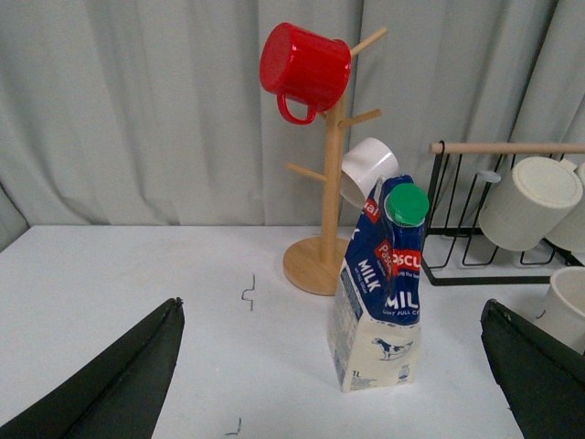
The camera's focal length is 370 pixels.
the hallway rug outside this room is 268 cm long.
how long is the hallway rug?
268 cm
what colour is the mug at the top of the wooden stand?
bright red
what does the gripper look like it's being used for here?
it seems to be moving mugs to or from the wooden stand and the rack.
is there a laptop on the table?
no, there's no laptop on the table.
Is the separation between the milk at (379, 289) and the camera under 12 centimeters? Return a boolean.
false
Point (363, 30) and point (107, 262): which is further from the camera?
Point (107, 262) is further.
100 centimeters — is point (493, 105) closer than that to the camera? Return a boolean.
true
